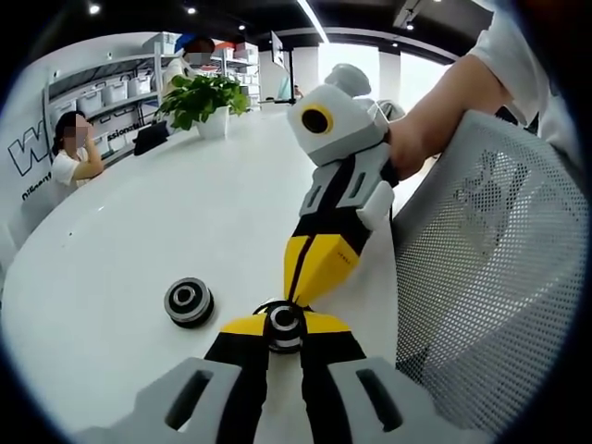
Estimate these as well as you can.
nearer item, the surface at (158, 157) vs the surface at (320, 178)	the surface at (320, 178)
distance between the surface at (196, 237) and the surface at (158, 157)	58.3 centimeters
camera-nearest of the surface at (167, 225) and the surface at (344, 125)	the surface at (344, 125)
